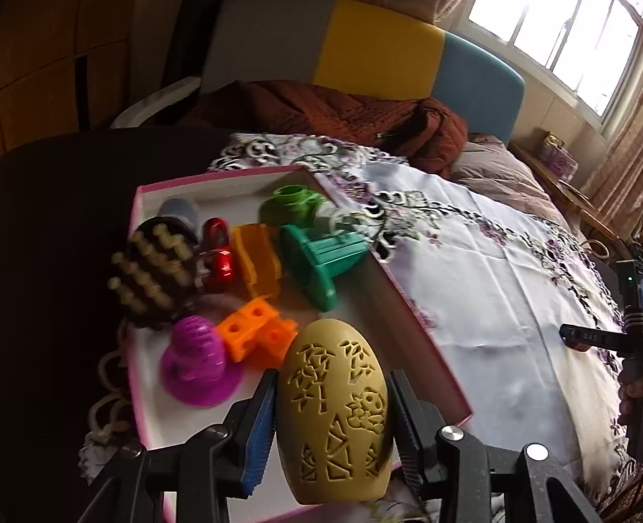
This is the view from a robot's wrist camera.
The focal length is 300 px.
From the lens, the tray at column 436, row 370 is about 18.4 cm away.
From the lens, the yellow egg at column 335, row 414 is about 8.5 cm away.
From the lens, the spot at pixel column 497, row 241 is about 39.1 cm away.
